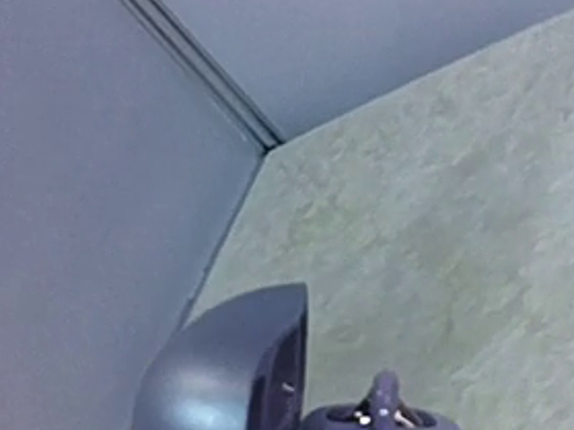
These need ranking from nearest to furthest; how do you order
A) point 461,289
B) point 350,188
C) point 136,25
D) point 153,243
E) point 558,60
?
point 461,289, point 558,60, point 350,188, point 153,243, point 136,25

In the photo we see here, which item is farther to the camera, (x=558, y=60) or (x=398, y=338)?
(x=558, y=60)

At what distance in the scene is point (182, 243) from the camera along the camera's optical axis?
874mm

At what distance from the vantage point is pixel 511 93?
0.66 meters

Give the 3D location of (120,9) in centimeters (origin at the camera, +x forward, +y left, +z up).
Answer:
(91.8, 23.1, 28.0)

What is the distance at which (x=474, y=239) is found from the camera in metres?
0.54

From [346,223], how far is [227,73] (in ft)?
1.31

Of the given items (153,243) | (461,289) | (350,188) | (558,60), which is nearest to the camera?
(461,289)

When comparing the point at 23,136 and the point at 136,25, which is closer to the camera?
the point at 23,136

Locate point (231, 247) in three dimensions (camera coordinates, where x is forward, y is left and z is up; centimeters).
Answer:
(83.9, 6.7, -3.9)

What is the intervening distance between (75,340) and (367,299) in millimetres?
327

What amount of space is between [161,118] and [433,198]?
1.414 ft

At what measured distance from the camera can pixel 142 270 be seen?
811 mm

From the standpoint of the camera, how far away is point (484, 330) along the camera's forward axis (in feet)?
1.51

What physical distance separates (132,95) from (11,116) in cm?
18.9

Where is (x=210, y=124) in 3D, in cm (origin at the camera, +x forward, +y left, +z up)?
(98.2, 10.8, 12.7)

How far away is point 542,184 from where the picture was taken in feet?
1.74

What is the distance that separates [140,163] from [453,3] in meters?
0.43

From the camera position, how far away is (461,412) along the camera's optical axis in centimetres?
42.2

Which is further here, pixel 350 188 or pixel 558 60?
pixel 350 188

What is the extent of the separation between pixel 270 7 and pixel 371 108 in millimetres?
195

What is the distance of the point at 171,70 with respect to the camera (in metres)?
0.95

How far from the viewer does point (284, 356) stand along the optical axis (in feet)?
0.29
